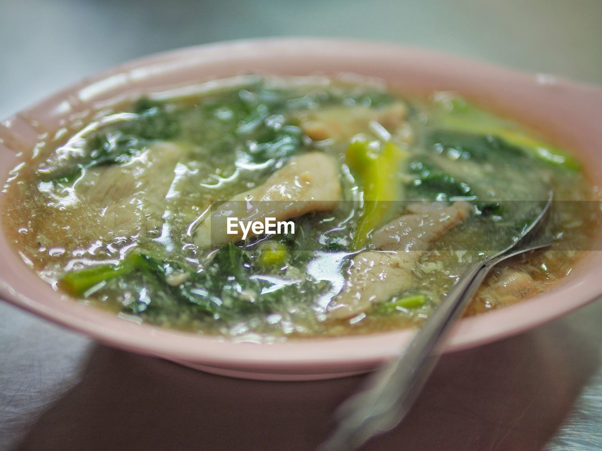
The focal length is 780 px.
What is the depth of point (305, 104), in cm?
27.7
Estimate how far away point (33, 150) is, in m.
0.236
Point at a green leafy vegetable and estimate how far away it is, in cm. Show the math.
Location: (500, 130)
Endpoints: (436, 99), (580, 167)
Apparent size = sqrt((580 - 436)^2 + (167 - 99)^2) = 159 px
True size: about 5.5 cm
Depth = focal length * true size / apparent size = 780 * 5.5 / 159 = 27.0 cm
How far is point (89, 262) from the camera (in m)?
0.207
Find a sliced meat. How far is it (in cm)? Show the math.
Location: (277, 198)
Endpoints: (194, 237), (336, 170)
Apparent size = sqrt((336 - 194)^2 + (237 - 170)^2) = 157 px
True size: about 4.5 cm
Depth = focal length * true size / apparent size = 780 * 4.5 / 157 = 22.4 cm
